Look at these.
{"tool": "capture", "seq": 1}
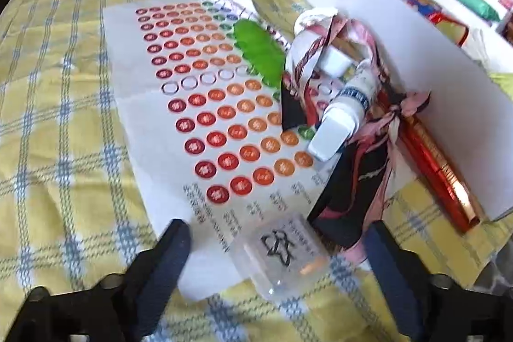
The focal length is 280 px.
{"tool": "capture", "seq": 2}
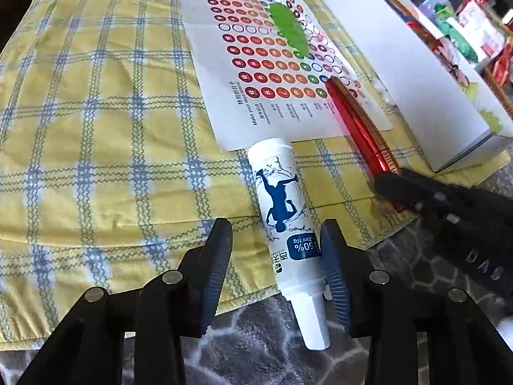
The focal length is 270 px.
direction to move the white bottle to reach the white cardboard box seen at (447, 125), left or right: right
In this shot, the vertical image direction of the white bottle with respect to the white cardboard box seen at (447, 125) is down.
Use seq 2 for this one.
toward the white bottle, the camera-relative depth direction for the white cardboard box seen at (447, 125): closer
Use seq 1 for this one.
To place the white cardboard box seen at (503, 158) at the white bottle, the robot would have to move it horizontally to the left in the image.
